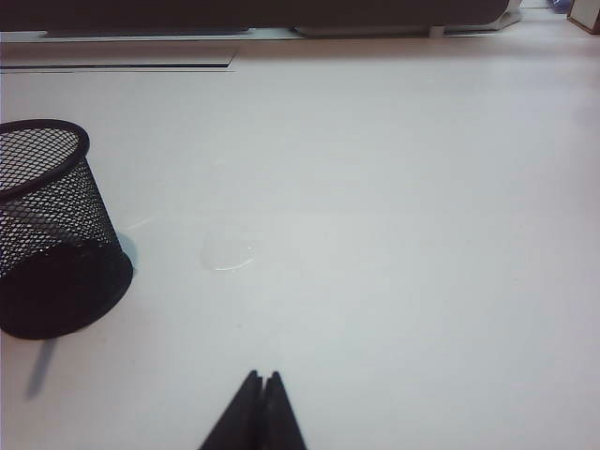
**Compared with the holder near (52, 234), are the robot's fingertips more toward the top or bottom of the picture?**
bottom

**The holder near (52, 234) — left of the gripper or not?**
yes

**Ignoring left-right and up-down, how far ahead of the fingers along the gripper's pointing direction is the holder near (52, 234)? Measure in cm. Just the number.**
13.0

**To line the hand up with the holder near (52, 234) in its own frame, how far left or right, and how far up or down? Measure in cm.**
left by 13.1; down by 4.5

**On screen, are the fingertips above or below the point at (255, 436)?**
above

